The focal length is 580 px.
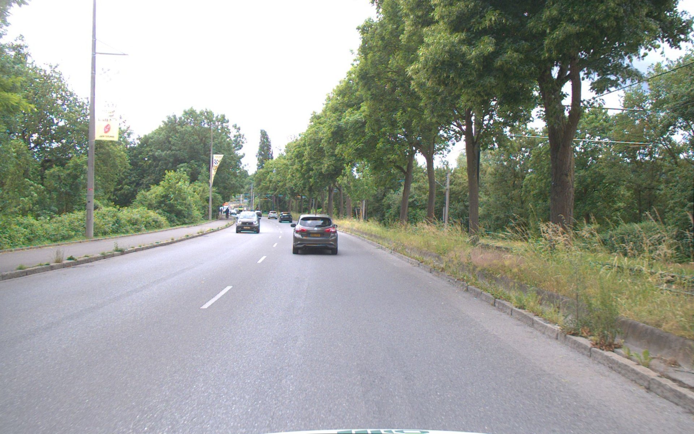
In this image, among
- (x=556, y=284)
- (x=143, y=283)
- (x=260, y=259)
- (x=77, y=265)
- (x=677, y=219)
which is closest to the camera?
(x=556, y=284)

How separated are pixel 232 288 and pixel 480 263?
17.5ft

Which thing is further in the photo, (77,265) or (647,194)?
(647,194)

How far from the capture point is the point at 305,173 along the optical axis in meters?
72.5

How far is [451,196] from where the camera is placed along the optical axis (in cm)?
7250

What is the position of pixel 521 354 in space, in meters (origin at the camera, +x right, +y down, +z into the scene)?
(1.91, 1.52, 6.62)

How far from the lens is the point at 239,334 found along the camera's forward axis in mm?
7531

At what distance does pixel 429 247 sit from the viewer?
19.8m

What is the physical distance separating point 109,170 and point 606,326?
56.1 m

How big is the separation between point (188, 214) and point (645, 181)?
36212 millimetres

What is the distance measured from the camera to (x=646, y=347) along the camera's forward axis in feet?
20.6

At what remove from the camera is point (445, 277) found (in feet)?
48.6

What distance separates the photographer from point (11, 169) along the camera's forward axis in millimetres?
31763

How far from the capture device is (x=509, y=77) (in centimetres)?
1087

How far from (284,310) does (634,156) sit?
38.5 meters

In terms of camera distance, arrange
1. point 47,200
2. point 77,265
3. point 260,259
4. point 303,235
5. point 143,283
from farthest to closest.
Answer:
1. point 47,200
2. point 303,235
3. point 260,259
4. point 77,265
5. point 143,283

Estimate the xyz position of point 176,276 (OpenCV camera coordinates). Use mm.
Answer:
(-4342, 1478, 14364)

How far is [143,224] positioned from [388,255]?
760 inches

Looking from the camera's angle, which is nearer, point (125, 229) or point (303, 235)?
point (303, 235)

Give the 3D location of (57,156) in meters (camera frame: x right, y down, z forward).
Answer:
(-26.74, -4.95, 52.84)

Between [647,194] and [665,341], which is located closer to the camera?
[665,341]

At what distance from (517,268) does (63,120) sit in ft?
188

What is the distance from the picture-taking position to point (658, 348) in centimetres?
616
